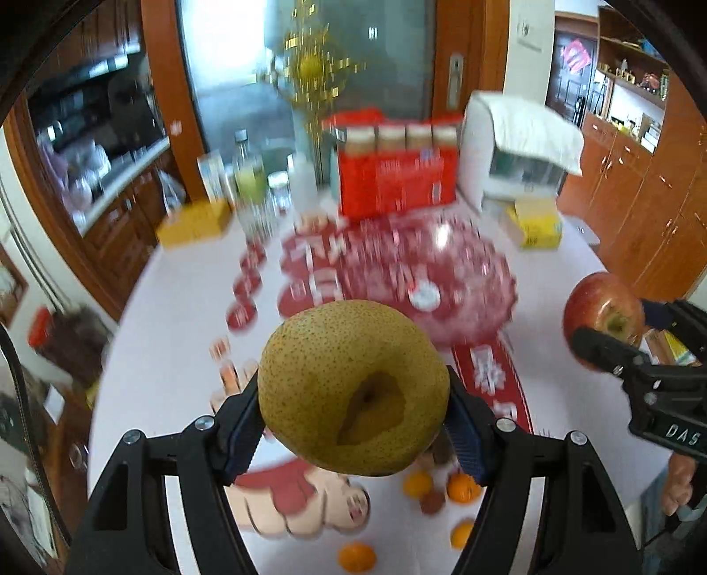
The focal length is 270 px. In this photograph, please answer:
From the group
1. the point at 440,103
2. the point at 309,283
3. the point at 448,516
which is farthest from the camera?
the point at 440,103

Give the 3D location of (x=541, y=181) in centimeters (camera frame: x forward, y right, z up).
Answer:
(49.0, 45.4, 28.4)

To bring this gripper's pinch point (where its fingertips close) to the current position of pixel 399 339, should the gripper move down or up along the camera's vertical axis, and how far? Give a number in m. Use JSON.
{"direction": "up", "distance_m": 0.023}

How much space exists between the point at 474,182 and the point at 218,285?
595 millimetres

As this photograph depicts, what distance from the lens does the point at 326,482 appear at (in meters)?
0.268

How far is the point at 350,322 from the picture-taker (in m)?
0.081

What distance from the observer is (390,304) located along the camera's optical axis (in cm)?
42.8

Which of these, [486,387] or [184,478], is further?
[486,387]

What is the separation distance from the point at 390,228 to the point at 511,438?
1.435 feet

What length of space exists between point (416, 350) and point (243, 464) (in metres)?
0.067

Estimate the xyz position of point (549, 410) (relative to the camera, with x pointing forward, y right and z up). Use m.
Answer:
(0.298, 0.291, -0.163)

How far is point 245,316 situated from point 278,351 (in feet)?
1.234

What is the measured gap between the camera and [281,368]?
77mm

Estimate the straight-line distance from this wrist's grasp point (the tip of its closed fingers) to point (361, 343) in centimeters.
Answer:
5.8

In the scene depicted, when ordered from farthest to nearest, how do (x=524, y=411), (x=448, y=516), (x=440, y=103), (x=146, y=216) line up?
1. (x=146, y=216)
2. (x=440, y=103)
3. (x=524, y=411)
4. (x=448, y=516)

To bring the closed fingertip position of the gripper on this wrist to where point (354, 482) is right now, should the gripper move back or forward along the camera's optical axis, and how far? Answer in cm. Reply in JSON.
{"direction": "forward", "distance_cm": 13.8}

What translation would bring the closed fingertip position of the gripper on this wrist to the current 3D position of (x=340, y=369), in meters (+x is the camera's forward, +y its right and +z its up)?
(-0.057, -0.003, 0.016)

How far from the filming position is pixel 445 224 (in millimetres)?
460

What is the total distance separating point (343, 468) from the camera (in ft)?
0.252

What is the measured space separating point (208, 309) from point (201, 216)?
264 millimetres

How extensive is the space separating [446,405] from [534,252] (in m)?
0.581

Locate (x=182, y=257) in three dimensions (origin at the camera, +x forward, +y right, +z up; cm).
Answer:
(53.3, -38.9, 9.8)

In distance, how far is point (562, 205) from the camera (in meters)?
1.630

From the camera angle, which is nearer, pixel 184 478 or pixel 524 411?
pixel 184 478

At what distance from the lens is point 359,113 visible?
443mm

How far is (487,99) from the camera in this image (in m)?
0.389

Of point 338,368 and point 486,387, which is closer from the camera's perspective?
point 338,368
